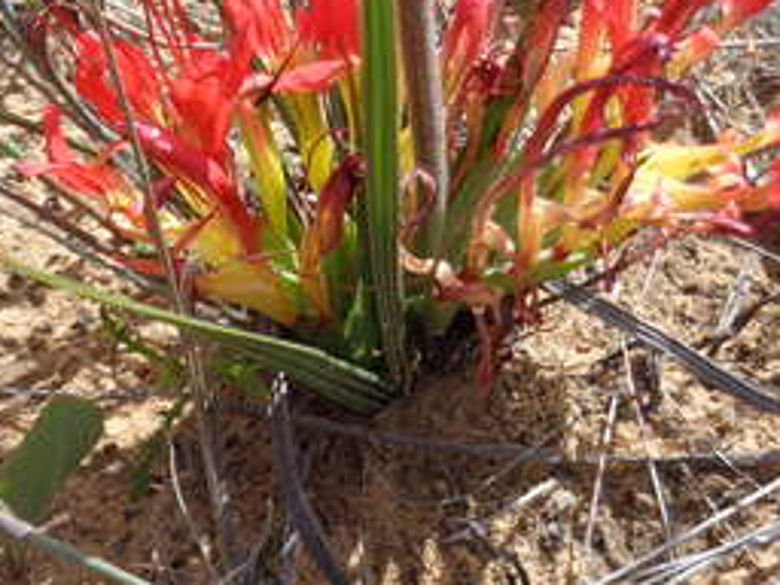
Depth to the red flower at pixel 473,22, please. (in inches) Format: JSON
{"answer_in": 11}
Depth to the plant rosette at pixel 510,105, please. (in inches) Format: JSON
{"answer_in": 11}
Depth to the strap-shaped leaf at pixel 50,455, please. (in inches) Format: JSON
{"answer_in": 11}
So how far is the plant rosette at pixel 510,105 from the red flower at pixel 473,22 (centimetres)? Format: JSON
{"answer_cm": 2}
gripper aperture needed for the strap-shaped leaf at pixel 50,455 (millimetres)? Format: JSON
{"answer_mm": 11}
